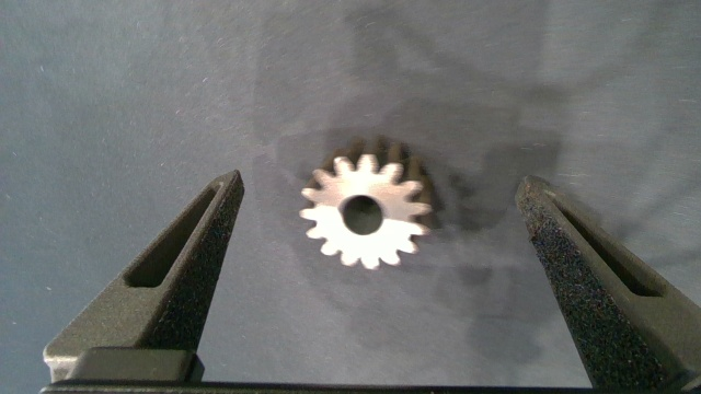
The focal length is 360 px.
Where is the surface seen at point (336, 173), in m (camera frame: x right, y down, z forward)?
(-0.005, -0.008, 0.121)

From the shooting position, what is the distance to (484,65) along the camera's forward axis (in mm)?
114

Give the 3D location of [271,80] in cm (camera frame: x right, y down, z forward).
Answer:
(-2.8, -4.2, 12.8)

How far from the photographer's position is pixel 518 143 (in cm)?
12.2

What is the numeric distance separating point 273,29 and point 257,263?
0.331 ft

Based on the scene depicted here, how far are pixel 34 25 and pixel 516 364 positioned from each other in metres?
0.247

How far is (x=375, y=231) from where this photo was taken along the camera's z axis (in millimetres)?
120

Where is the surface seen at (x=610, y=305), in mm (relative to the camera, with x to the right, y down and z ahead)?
(56, 24, 76)

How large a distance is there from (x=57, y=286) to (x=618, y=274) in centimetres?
25.9

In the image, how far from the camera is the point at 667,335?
0.220ft

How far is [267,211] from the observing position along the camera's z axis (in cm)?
15.3

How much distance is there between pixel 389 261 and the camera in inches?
4.86

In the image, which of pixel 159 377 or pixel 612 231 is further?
pixel 612 231

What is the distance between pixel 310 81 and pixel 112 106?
0.280 ft

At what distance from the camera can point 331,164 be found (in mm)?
126

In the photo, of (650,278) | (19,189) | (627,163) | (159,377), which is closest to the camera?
(159,377)

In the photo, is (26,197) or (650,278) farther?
(26,197)

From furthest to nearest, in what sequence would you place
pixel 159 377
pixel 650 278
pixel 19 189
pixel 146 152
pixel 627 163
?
1. pixel 19 189
2. pixel 146 152
3. pixel 627 163
4. pixel 650 278
5. pixel 159 377

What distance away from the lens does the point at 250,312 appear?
18.1 cm

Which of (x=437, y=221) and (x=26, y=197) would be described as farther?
(x=26, y=197)

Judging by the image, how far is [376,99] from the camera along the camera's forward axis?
12.4 centimetres

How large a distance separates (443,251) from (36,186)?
0.193 meters

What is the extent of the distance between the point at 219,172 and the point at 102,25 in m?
0.067
